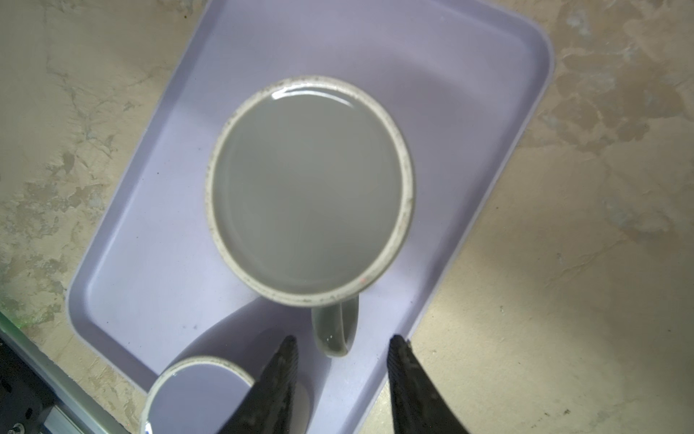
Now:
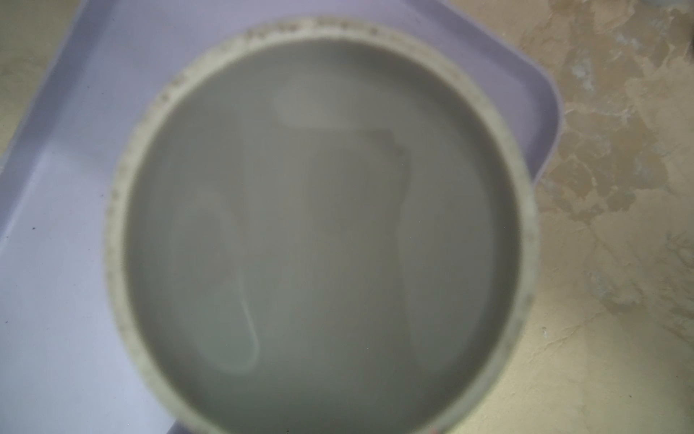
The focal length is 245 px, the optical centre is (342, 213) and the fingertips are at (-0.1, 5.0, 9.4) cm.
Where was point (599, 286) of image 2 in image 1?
[616, 214]
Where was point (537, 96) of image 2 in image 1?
[531, 46]
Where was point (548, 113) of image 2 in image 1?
[542, 57]
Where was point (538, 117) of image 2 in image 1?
[533, 63]
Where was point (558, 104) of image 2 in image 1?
[549, 47]
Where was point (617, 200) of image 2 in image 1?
[628, 130]
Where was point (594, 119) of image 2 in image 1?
[594, 59]
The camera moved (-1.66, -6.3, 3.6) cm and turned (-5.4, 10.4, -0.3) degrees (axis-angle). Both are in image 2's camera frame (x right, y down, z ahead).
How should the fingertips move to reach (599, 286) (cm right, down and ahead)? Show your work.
Same point in image 1: (616, 214)
Lens distortion: small
With the camera's turn undone = (616, 214) rotated by (5.4, -10.4, 0.3) degrees = (533, 194)
Shift in y = 194 - 286 = -92 px
Pixels from centre = 194 - 213 = -19 px
Depth = (focal length * move down - pixels from centre * move ahead) / shift = (245 * (-6.3) - (-19) * 3.6) / (-92) = (-1543.5 - (-68.4)) / (-92) = -1475.1 / (-92) = 16.0 cm
Right of the camera ≈ 16.8 cm
Down from the camera ≈ 4.5 cm
Offset = (right, down, depth) - fingertips = (16.8, 4.5, 16.0) - (-0.1, 5.0, 9.4) = (16.9, -0.5, 6.6) cm
Between the fingers? no
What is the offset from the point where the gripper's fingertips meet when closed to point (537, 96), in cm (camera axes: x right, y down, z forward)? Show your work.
Same point in image 1: (531, 46)
Lens distortion: small, but non-square pixels can throw off triangulation
Estimated depth ≈ 15.1 cm
Right of the camera ≈ 12.0 cm
Down from the camera ≈ -6.8 cm
Offset = (right, down, depth) - fingertips = (12.0, -6.8, 15.1) - (-0.1, 5.0, 9.4) = (12.1, -11.8, 5.7) cm
Between the fingers? no
